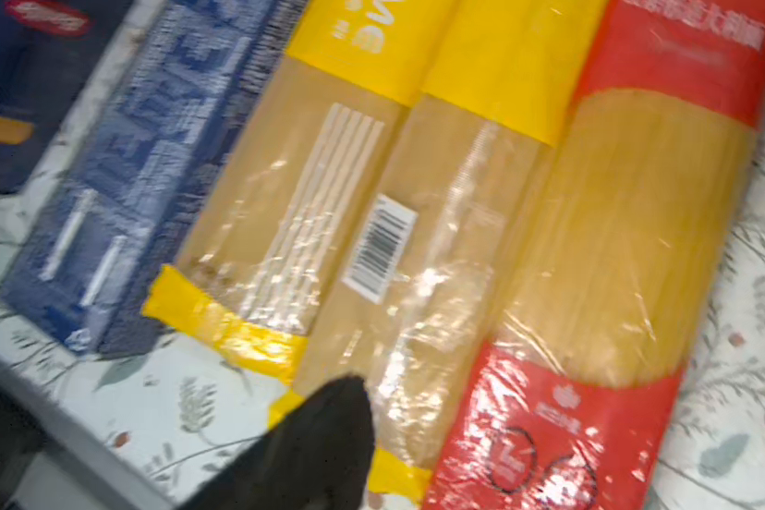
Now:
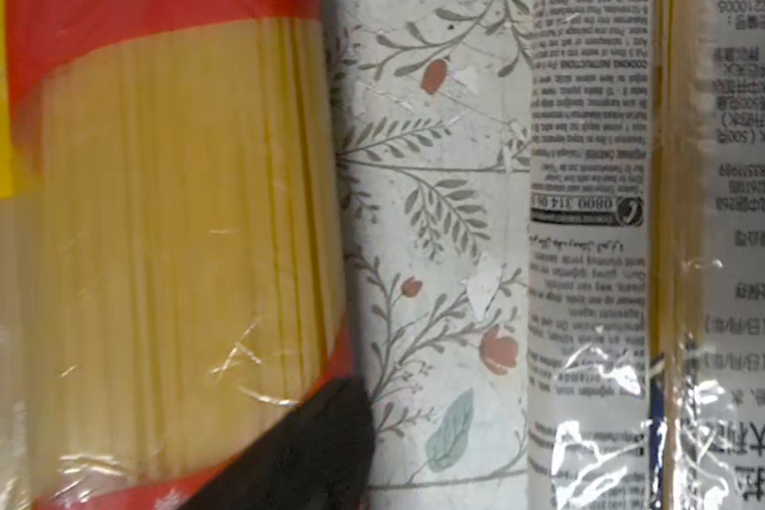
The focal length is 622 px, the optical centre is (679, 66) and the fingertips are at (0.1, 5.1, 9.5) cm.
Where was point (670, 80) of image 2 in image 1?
out of view
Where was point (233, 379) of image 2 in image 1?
[634, 339]
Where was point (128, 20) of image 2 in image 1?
[666, 82]
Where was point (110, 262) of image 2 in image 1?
[592, 222]
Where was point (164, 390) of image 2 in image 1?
[586, 319]
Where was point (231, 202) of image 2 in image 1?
[677, 228]
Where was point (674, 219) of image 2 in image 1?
out of view
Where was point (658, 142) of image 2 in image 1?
out of view
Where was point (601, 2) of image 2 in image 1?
out of view
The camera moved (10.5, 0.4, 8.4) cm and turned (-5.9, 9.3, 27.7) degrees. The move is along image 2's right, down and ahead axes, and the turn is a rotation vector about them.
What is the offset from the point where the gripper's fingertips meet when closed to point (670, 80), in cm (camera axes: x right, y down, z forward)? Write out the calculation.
In image 1: out of view, so can't triangulate
Depth ≈ 16.4 cm
Right of the camera = (x − centre x) × depth / focal length = (670 − 679) × 16.4 / 622 = -0.2 cm
Down from the camera = (y − centre y) × depth / focal length = (80 − 66) × 16.4 / 622 = 0.4 cm
From the fingertips = (right, down, depth) − fingertips = (-0.2, 0.4, 16.4) − (0.1, 5.1, 9.5) = (-0.3, -4.7, 6.9) cm
Between the fingers? no
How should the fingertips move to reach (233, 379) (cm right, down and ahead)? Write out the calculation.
In image 1: (634, 339)
Lens distortion: small
Corrected for the turn = (634, 339) rotated by (5.9, -9.3, -27.7) degrees = (653, 283)
Shift in x = 653 − 233 = 420 px
Pixels from centre = 653 − 679 = -26 px
Depth = (focal length × move right − pixels from centre × move ahead) / shift = (622 × 10.5 − (-26) × 8.4) / 420 = (6531 − (-218.4)) / 420 = 6749.4 / 420 = 16.1 cm
Right of the camera ≈ -11.6 cm
Down from the camera ≈ 7.6 cm
From the fingertips = (right, down, depth) − fingertips = (-11.6, 7.6, 16.1) − (0.1, 5.1, 9.5) = (-11.7, 2.5, 6.6) cm
Between the fingers? no
